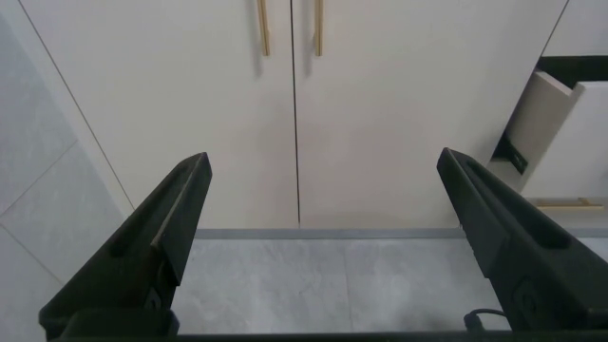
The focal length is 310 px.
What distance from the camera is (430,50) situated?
1.600ft

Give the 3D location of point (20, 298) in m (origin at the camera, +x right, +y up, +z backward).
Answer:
(-0.460, -0.199, -0.499)

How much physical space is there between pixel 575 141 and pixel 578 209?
34.0cm

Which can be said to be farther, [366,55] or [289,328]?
[289,328]

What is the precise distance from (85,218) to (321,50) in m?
0.573

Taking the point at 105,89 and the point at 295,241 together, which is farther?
the point at 295,241

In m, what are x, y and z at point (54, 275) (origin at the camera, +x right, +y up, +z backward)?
(-0.453, -0.181, -0.559)

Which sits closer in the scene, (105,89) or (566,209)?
(105,89)

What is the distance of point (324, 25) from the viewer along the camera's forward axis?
18.29 inches

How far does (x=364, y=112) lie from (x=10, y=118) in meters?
0.578

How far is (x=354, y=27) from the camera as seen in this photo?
466 millimetres

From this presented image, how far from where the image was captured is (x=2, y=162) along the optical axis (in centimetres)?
46.7

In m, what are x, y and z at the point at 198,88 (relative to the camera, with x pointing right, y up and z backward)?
(-0.181, 0.154, -0.537)

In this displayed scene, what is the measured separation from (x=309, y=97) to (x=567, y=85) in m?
0.446

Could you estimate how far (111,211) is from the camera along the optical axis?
2.296 feet

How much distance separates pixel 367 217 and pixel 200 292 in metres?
0.456

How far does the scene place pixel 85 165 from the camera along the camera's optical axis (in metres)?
0.623

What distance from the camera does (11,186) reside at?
48.2 cm

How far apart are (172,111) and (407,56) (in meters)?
0.421

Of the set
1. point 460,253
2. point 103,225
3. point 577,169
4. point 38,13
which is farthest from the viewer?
point 460,253

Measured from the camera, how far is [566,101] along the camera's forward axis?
0.458 m

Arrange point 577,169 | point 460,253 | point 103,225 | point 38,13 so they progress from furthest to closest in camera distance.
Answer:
1. point 460,253
2. point 103,225
3. point 577,169
4. point 38,13

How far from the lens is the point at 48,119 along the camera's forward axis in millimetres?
544
